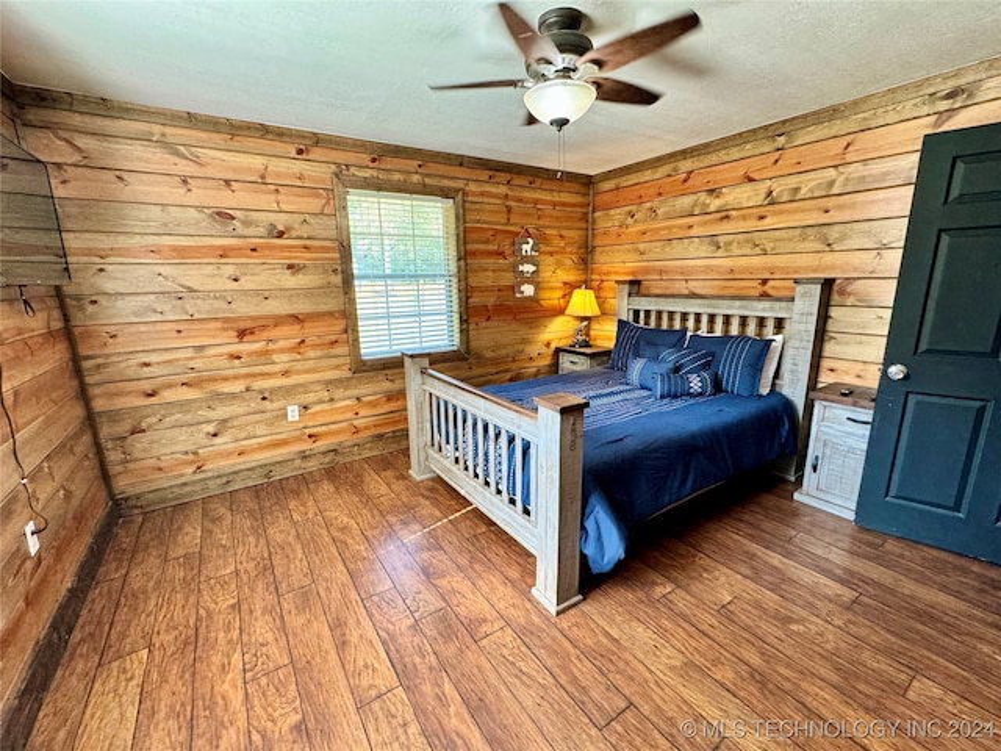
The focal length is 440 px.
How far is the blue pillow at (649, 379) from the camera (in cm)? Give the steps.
Edges: (635, 357), (670, 374)
True span ≈ 28.2 cm
Span in pixels = √((670 − 635)² + (374 − 357)²) = 39 px
Depth = focal length × true span ÷ span in pixels = 440 × 28.2 ÷ 39 = 318.2 cm
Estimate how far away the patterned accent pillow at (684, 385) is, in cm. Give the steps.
Edges: (655, 390), (714, 387)
True span ≈ 40.7 cm
Span in pixels = √((714 − 655)² + (390 − 387)²) = 59 px
Depth = focal length × true span ÷ span in pixels = 440 × 40.7 ÷ 59 = 303.5 cm
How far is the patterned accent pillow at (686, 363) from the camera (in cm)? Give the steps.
Edges: (658, 359), (712, 363)
True span ≈ 38.1 cm
Span in pixels = √((712 − 658)² + (363 − 359)²) = 54 px
Depth = focal length × true span ÷ span in pixels = 440 × 38.1 ÷ 54 = 310.4 cm
